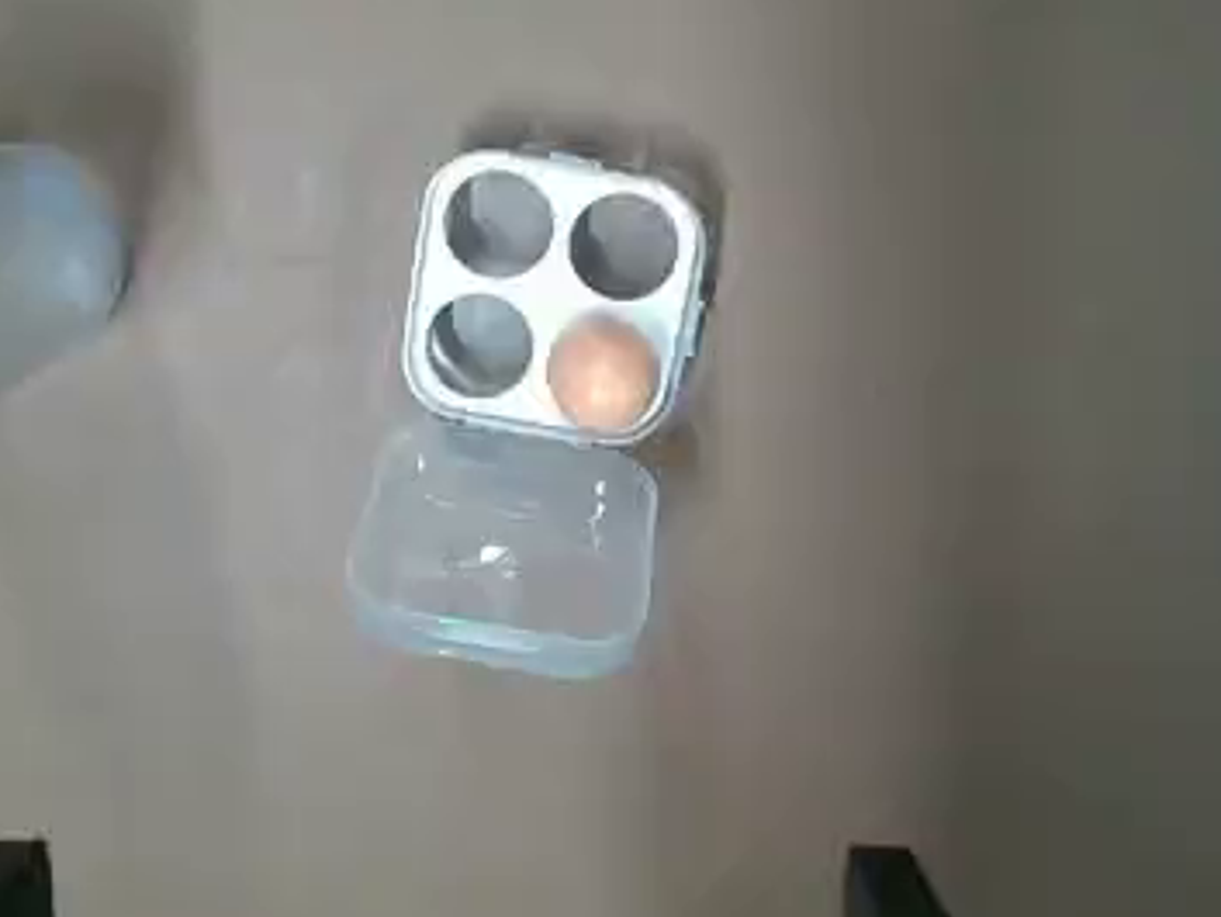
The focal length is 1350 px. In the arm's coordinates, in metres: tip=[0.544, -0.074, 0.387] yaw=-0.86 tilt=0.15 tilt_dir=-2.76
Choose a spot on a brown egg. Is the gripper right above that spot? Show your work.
Brown egg: at (603, 368)
Where the gripper would land: (569, 310)
Offset right in the image ≈ 0.013 m
Offset up in the image ≈ -0.017 m
Image right, in the arm's axes = (cos(yaw), sin(yaw)) = (cos(-0.86), sin(-0.86)) = (0.652, -0.758)
Image up, in the arm's axes = (-sin(yaw), cos(yaw)) = (0.758, 0.652)
Move = offset right × image right + offset up × image up = 0.013 × (0.652, -0.758) + (-0.017) × (0.758, 0.652) = (-0.004, -0.021) m
New position = tip + move = (0.544, -0.074) + (-0.004, -0.021) = (0.540, -0.095) m
Distance to move = √((-0.004)² + (-0.021)²) = 0.021 m
Lined up (within 0.02 m)? 0.021 ≥ 0.02, so no
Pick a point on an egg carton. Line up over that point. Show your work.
Egg carton: at (534, 240)
Where the gripper would land: (569, 310)
Offset right in the image ≈ -0.015 m
Offset up in the image ≈ 0.024 m
Image right, in the arm's axes = (cos(yaw), sin(yaw)) = (cos(-0.86), sin(-0.86)) = (0.652, -0.758)
Image up, in the arm's axes = (-sin(yaw), cos(yaw)) = (0.758, 0.652)
Move = offset right × image right + offset up × image up = -0.015 × (0.652, -0.758) + 0.024 × (0.758, 0.652) = (0.008, 0.027) m
New position = tip + move = (0.544, -0.074) + (0.008, 0.027) = (0.552, -0.047) m
Distance to move = √(0.008² + 0.027²) = 0.028 m
Already lined up (within 0.02 m)? 0.028 ≥ 0.02, so no
